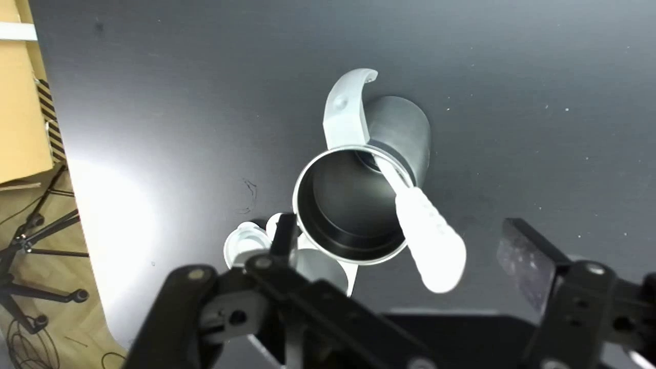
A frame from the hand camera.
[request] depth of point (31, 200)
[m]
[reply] around 1.580 meters
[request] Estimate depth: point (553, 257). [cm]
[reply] around 12.7 centimeters
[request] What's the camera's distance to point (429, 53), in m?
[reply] around 0.415 meters
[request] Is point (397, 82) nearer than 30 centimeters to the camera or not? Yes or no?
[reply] no
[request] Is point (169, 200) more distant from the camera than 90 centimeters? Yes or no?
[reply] no
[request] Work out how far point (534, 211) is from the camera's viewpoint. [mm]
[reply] around 444 millimeters
